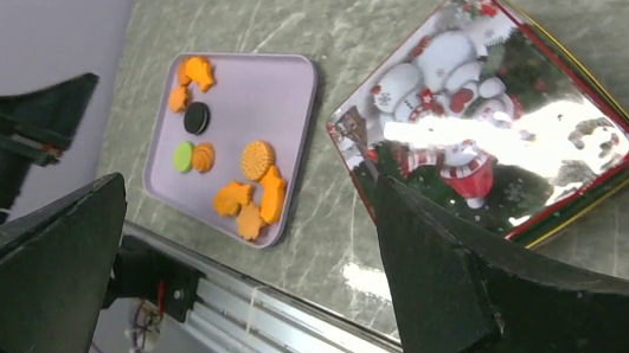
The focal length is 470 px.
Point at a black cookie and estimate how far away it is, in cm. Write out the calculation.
Location: (198, 113)
Edge pixels: (197, 102), (197, 134)
Apparent span = 134 - 102 = 32 px
Actual span ≈ 4.6 cm
Depth = focal length * actual span / apparent span = 470 * 4.6 / 32 = 67.6 cm
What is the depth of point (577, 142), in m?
0.265
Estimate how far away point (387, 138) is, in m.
0.363
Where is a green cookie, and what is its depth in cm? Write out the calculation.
Location: (181, 158)
Edge pixels: (183, 142), (183, 172)
Apparent span = 172 - 142 = 30 px
Actual span ≈ 4.2 cm
Depth = focal length * actual span / apparent span = 470 * 4.2 / 30 = 65.8 cm
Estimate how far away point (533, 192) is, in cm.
27.8
